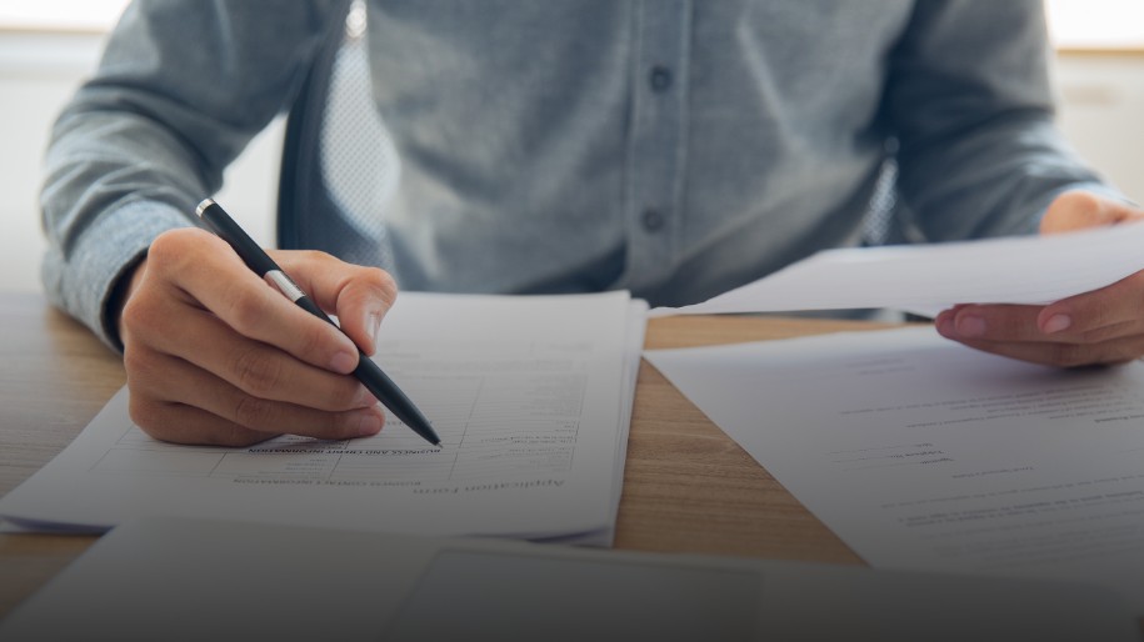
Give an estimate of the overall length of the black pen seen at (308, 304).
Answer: 133 millimetres.
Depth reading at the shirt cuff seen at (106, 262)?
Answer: 651 millimetres.
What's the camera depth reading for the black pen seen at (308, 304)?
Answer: 546 millimetres.
